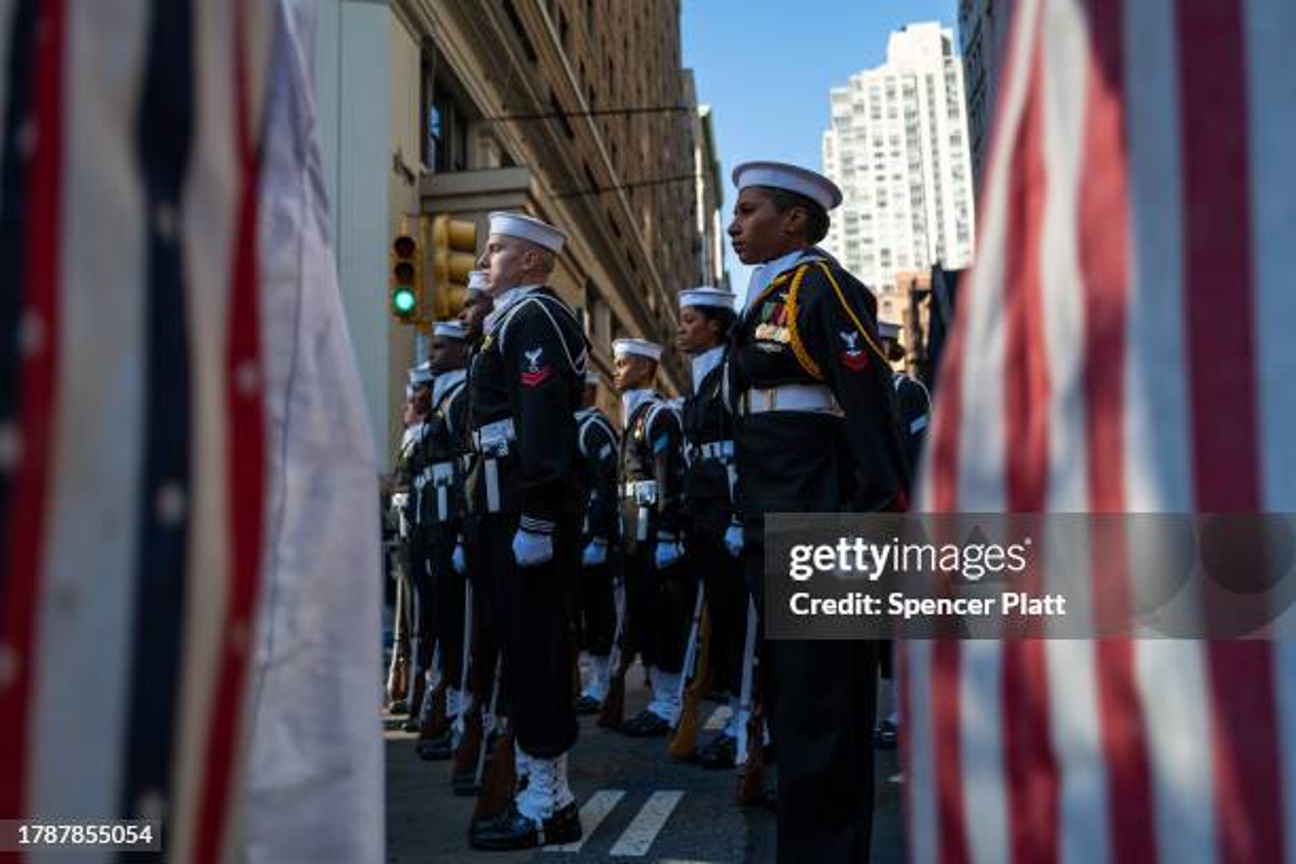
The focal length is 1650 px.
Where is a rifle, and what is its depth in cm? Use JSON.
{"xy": [750, 723], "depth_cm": 467.9}
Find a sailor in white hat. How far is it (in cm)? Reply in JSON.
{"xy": [805, 469], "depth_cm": 382.5}
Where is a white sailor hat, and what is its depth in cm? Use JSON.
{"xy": [788, 181], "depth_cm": 419.2}
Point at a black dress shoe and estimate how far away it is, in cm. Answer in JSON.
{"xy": [526, 831], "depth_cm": 424.2}
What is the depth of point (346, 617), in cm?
236.5
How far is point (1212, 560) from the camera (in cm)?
219.5
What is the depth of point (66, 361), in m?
2.034
